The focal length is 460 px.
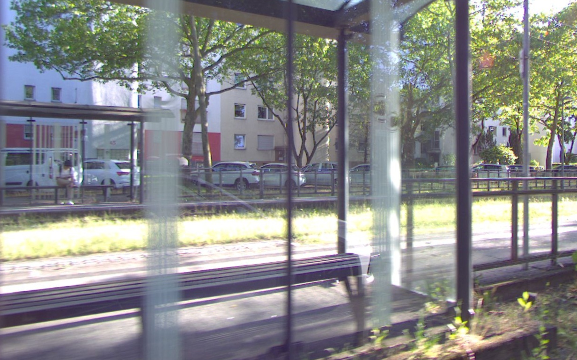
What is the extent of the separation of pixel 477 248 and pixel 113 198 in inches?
439

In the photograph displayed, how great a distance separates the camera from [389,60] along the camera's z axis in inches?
110

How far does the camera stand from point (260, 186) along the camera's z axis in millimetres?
15305

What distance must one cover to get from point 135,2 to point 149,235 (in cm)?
659

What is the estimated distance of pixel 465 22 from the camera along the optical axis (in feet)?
10.3

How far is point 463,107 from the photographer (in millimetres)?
3064

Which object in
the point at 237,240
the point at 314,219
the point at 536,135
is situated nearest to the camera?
the point at 237,240

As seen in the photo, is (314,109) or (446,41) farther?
(314,109)

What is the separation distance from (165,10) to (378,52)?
1.27 metres

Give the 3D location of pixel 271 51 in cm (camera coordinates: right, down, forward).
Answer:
(-9, -65, 238)

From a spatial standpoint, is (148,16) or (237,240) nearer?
(148,16)

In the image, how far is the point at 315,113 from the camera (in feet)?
120

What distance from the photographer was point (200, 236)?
331 inches

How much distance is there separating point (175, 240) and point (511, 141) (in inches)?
2588

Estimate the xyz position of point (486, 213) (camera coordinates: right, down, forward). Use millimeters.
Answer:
(5240, 848, 12111)

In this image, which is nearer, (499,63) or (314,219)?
(314,219)

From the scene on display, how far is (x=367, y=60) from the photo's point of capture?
2723 millimetres

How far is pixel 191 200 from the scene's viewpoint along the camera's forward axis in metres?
12.8

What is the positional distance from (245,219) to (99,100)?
2554 cm

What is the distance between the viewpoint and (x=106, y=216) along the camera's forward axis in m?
10.5

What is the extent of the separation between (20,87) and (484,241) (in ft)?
117

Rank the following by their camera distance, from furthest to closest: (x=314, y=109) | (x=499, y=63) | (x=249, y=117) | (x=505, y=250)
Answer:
(x=249, y=117) → (x=314, y=109) → (x=499, y=63) → (x=505, y=250)

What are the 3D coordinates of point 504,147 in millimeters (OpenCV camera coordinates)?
(29032, -4109, 60950)
